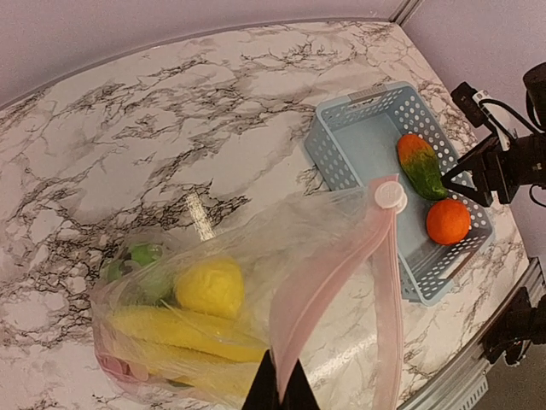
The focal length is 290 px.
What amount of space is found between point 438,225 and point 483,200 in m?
0.117

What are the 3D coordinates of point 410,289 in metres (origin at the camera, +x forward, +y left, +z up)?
(0.327, -0.166, -0.100)

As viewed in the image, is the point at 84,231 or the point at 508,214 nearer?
the point at 84,231

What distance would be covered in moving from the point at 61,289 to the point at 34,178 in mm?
169

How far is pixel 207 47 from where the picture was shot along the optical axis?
0.439 meters

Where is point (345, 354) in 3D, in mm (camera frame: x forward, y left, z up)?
(354, -92, -196)

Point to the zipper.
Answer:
(354, 251)

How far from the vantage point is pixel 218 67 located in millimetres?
432

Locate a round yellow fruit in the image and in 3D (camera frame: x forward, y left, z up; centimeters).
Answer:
(209, 286), at (25.4, 6.3, -7.0)

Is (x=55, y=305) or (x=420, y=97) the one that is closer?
(x=55, y=305)

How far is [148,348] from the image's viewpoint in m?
0.218

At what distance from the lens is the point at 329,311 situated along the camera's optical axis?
0.366 meters

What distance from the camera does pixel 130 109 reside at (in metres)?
0.376

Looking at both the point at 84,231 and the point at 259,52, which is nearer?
the point at 84,231

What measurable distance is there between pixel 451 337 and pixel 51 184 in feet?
2.205

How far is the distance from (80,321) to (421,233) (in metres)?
0.514

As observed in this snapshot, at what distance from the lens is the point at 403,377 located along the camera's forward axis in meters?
0.362

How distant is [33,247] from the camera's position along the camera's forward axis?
0.291 metres

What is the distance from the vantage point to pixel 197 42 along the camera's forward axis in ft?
1.439
